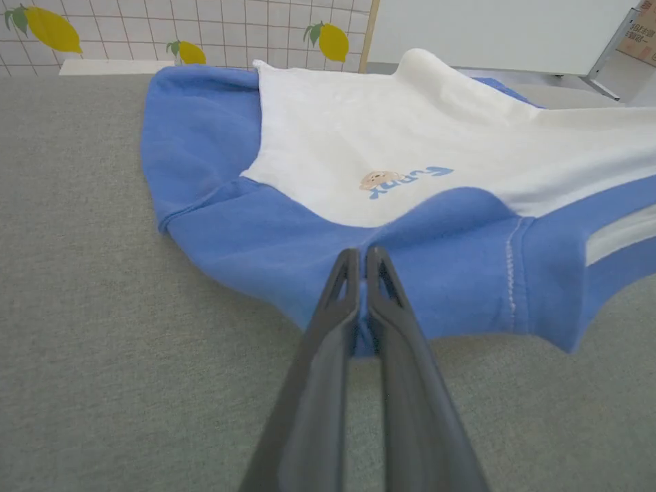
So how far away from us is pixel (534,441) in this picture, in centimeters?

18.7 cm

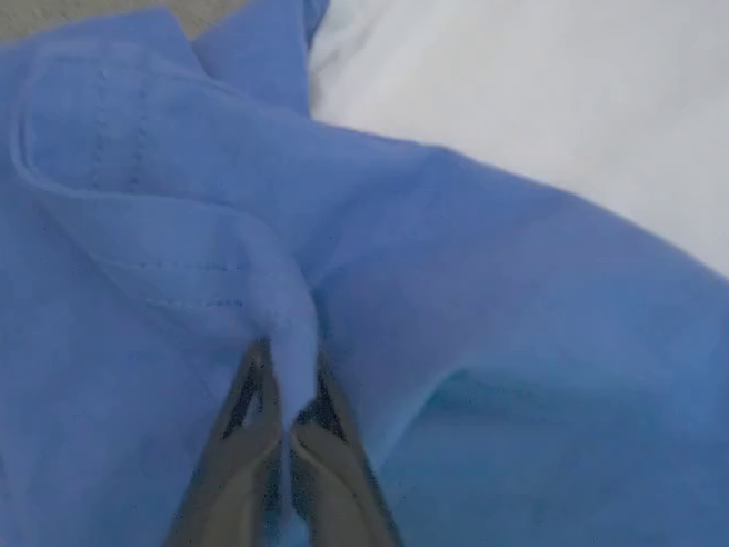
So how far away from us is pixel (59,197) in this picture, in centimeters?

9.6 cm

